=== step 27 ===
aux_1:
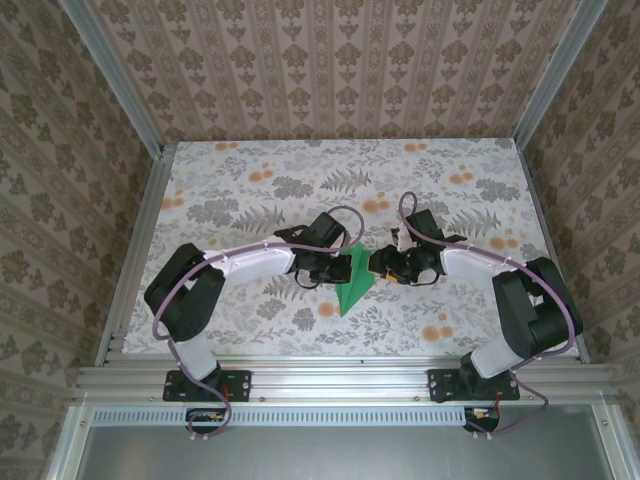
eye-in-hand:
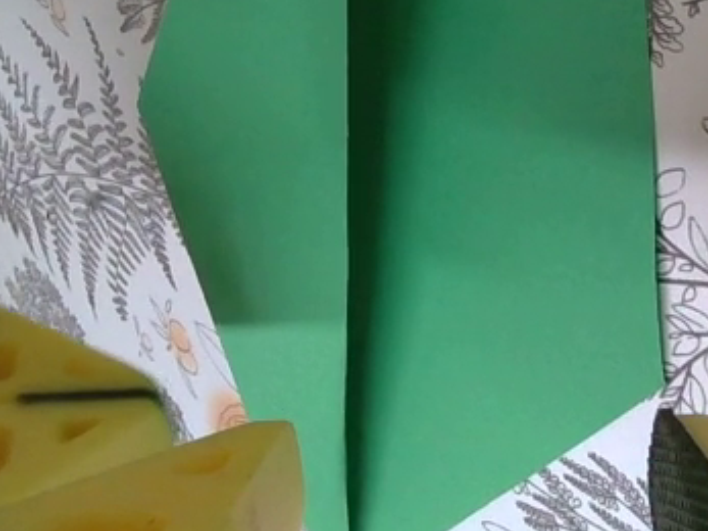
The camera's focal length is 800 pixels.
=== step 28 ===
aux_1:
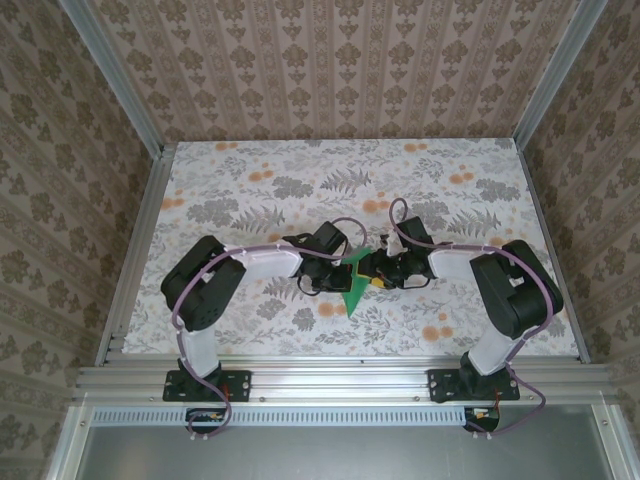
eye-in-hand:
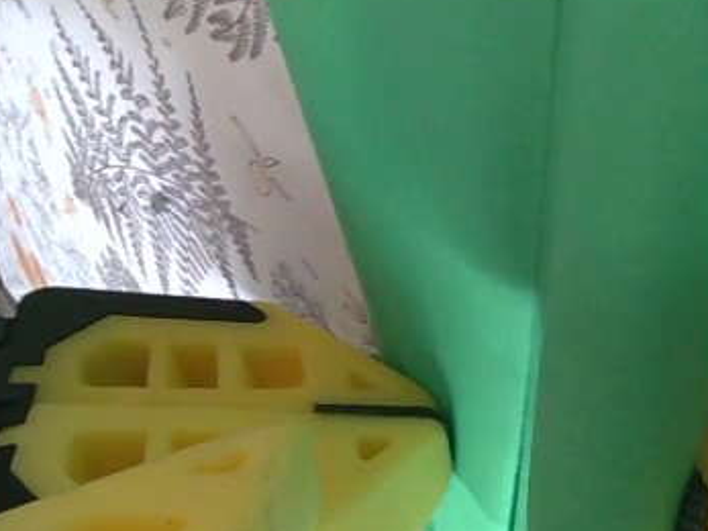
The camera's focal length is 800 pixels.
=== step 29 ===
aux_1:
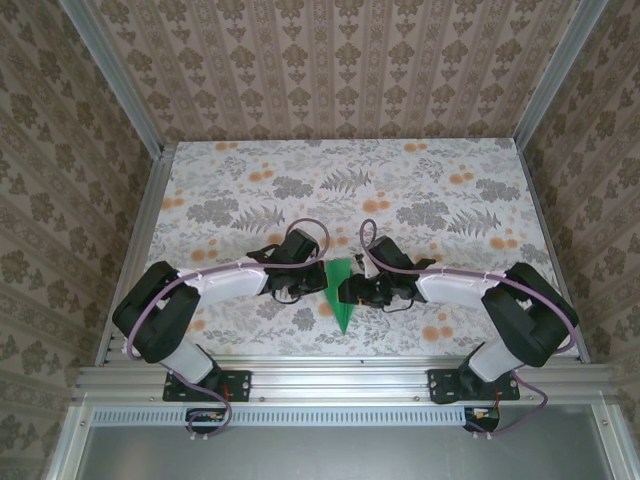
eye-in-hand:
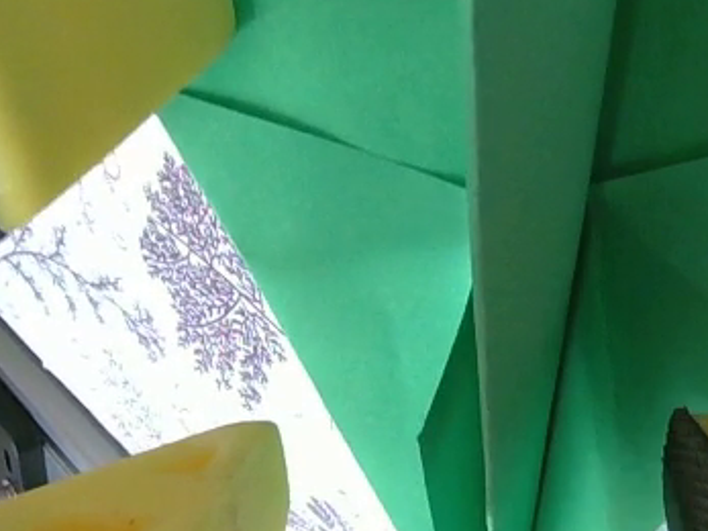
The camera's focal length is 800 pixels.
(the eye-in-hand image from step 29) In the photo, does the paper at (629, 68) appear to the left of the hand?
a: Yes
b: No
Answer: b
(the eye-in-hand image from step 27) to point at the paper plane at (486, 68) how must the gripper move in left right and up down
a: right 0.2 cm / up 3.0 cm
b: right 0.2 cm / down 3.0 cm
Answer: a
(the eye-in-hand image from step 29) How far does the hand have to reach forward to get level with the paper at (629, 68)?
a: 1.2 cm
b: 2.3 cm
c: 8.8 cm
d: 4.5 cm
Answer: b
